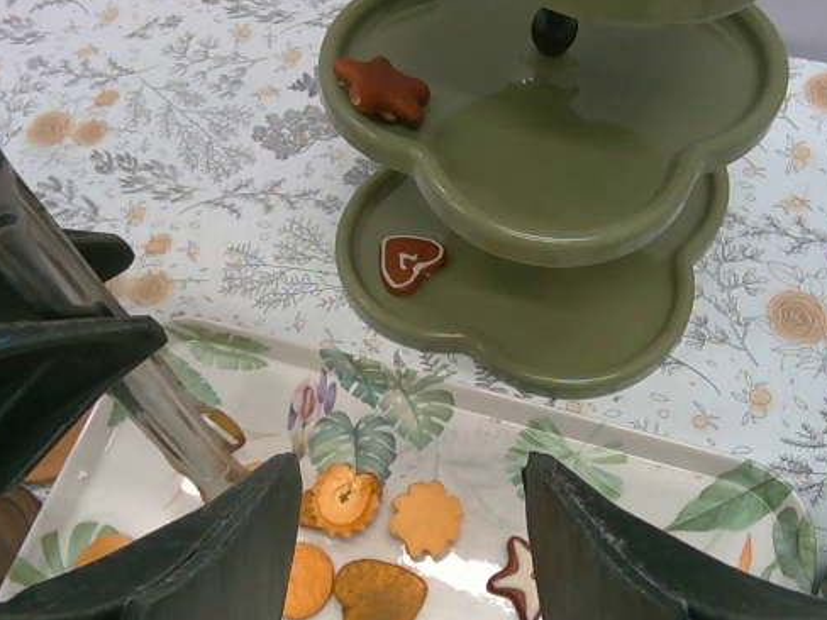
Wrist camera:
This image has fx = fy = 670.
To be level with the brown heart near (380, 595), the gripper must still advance 6.8 cm.
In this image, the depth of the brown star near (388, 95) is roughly 32.8 cm.
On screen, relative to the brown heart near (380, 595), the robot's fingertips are higher.
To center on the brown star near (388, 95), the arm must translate left.
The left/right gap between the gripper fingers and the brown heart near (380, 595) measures 2.0 cm to the left.
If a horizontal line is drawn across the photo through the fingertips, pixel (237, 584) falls below it.
